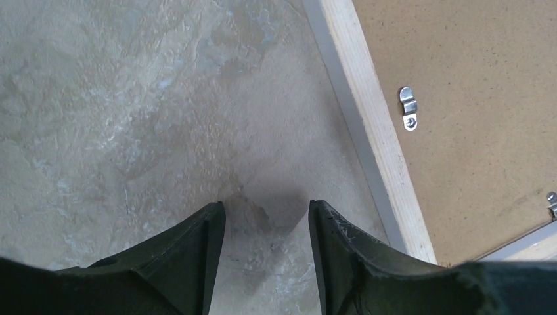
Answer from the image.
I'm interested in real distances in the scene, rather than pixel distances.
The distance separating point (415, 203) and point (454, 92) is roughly 6.5cm.
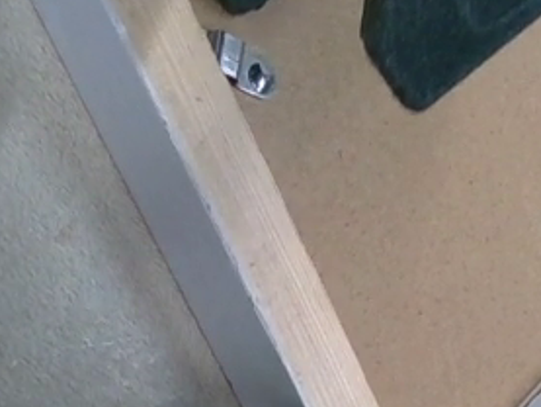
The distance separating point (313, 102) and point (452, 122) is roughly 4.0cm.
